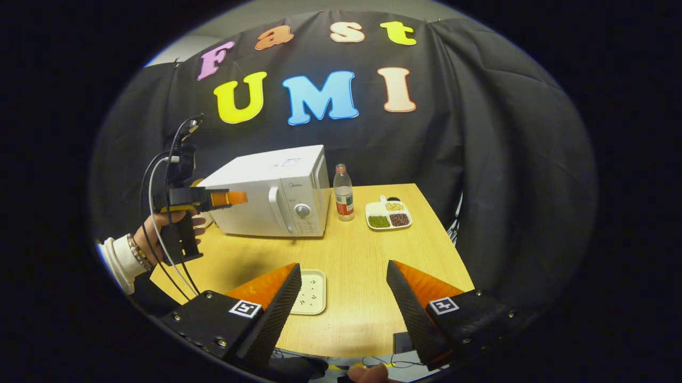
**10 in — is the pale wooden worktop at pixel (367, 266) closer than that to the camera?**
no

**How far into the scene is the shut microwave at pixel (272, 191), counting from the camera? Tell me briefly.**
16.6 in from the camera.

**Is the divided dish at pixel (389, 214) at less than 50 in from the camera?**
yes

**What's the depth to the surface at (357, 100)? Tell me briefly.**
Around 26.9 in.

**Looking at this photo, would you say the surface at (275, 264) is nearer to the camera than the surface at (382, 220)?**
yes

